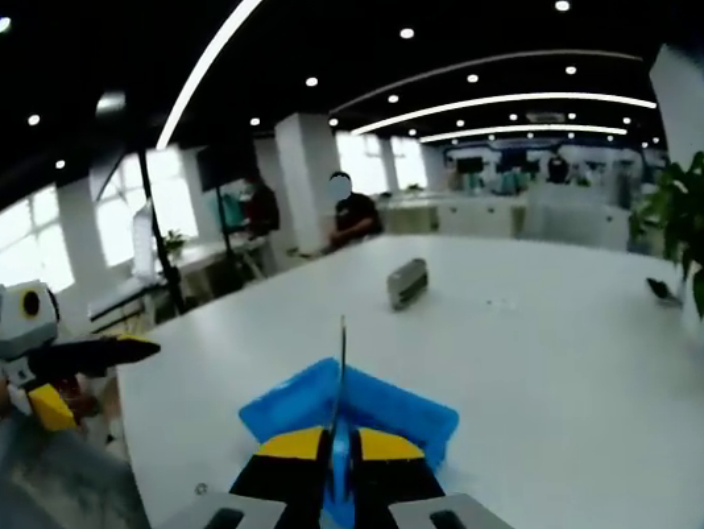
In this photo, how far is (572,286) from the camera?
0.471 meters

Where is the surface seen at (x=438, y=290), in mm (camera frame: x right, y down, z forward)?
(187, 55, 584)

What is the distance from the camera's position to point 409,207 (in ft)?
10.768

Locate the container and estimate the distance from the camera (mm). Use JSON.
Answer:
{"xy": [360, 410], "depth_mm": 272}

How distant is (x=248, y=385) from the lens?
35.1cm

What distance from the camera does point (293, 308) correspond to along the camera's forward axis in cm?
61.8

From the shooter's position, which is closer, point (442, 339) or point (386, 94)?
point (442, 339)

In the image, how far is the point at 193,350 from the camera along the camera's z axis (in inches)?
18.77

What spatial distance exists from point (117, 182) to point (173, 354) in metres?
4.104

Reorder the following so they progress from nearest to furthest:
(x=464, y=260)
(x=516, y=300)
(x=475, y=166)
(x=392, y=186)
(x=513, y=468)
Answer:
(x=513, y=468) → (x=516, y=300) → (x=464, y=260) → (x=475, y=166) → (x=392, y=186)

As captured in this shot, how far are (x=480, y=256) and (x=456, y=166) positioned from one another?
473.5 centimetres

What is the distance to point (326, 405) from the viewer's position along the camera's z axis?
0.291 m

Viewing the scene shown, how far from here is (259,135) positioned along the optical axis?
439.9 centimetres

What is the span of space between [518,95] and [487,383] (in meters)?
4.868

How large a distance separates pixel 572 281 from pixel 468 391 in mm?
445

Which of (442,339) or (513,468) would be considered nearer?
(513,468)

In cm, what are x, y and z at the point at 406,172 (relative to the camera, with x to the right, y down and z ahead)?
(123.1, -208.2, 597.5)

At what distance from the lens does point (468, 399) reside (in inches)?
10.52

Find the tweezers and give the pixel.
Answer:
(340, 371)
